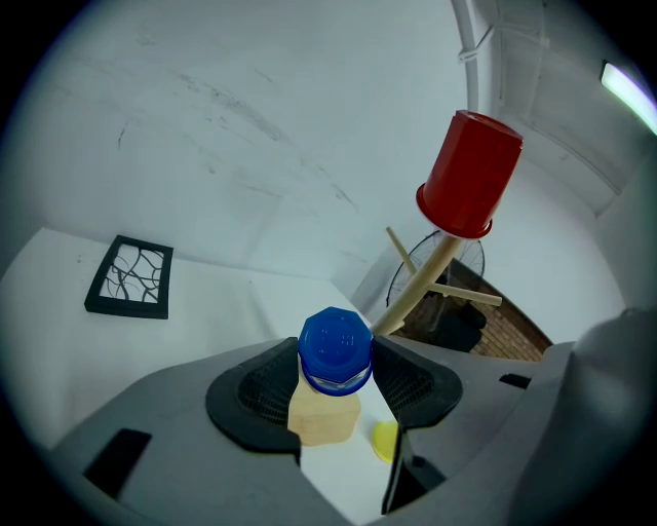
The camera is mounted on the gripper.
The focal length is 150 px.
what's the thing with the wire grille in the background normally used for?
moving air to cool a room
Which has the lower depth value, the spot at (440, 204) or the spot at (452, 340)? Answer in JSON.
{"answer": "spot at (440, 204)"}
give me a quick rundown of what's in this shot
A gripper's dark fingers are around a blue cup-like object above a white table, with a red cup upside down on a wooden stand, a black-framed piece with a branching pattern, and a fan in the background.
Estimate the real-world distance between the point seen at (470, 296) and the spot at (205, 347). Give it in meters. A rough figure will do. Answer in JSON.
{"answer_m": 0.30}
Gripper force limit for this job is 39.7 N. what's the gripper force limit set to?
39.7 N
The spot at (452, 340) and the spot at (318, 202): distance, in meters? A rough figure will do. Answer in JSON.
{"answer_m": 1.69}
am i right that the spot at (318, 202) is further from camera than the point seen at (470, 296)
Answer in JSON.
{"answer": true}
